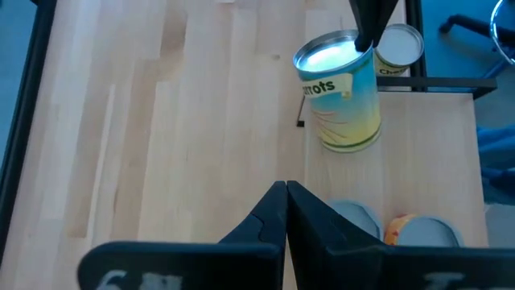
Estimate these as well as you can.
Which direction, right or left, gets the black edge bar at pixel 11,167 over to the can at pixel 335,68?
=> right
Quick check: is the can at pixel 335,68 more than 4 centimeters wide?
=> Yep
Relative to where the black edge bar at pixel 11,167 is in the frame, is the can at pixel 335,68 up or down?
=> up
